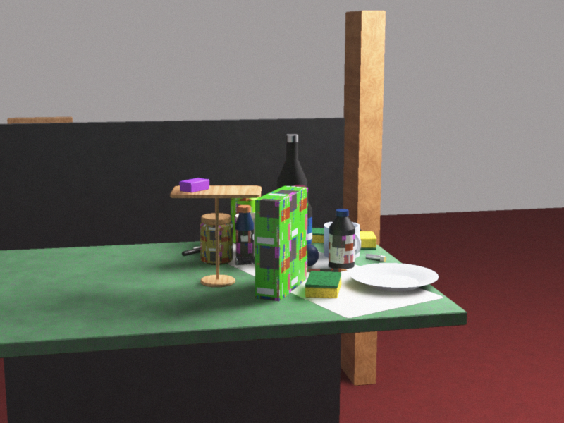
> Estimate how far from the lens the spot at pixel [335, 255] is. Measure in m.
The spot at pixel [335, 255] has a depth from the camera of 2.07 m.
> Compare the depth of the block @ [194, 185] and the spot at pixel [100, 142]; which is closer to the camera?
Of the block @ [194, 185] and the spot at pixel [100, 142], nearest the camera position is the block @ [194, 185].
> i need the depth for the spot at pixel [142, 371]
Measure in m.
The distance from the camera to the spot at pixel [142, 371] is 2.64 m.
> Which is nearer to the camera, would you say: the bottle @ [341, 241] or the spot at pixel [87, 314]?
Comparing the bottle @ [341, 241] with the spot at pixel [87, 314], the nearer to the camera is the spot at pixel [87, 314].
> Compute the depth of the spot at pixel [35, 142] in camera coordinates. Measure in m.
Seen from the camera, the spot at pixel [35, 142] lies at a depth of 2.44 m.
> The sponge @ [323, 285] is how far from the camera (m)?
In this image, the depth of the sponge @ [323, 285] is roughly 1.85 m.
